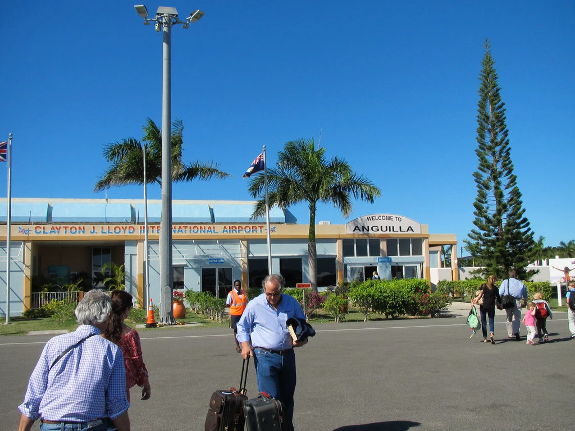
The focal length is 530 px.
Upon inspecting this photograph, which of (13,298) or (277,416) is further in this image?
(13,298)

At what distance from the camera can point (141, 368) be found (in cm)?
430

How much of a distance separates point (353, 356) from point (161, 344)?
5459mm

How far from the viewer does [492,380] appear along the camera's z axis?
817cm

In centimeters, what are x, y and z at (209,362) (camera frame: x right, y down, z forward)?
(-152, 285, 1030)

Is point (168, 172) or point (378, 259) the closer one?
point (168, 172)

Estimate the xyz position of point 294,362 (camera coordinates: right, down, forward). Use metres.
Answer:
(0.07, 1.49, 5.39)

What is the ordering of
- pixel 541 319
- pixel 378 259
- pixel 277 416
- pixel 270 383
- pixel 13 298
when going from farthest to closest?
pixel 378 259
pixel 13 298
pixel 541 319
pixel 270 383
pixel 277 416

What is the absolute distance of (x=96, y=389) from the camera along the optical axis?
3.18 m

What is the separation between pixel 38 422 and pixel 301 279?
2490 cm

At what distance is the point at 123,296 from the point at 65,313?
18.1 m

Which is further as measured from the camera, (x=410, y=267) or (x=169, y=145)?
(x=410, y=267)

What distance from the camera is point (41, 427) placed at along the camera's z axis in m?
3.18

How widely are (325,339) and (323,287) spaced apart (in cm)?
1727

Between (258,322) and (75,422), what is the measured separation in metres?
2.53

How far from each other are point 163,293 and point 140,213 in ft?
58.6

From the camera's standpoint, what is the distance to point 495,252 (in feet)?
120

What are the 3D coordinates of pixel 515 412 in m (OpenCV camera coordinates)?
(2.72, 2.35, 6.36)

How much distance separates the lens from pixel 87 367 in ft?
10.5

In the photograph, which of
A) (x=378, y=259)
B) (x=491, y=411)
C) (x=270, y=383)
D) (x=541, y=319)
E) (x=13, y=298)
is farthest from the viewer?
(x=378, y=259)

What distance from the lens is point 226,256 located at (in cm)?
3014

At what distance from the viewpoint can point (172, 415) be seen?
6.45 m

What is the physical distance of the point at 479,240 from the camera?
37.2 m
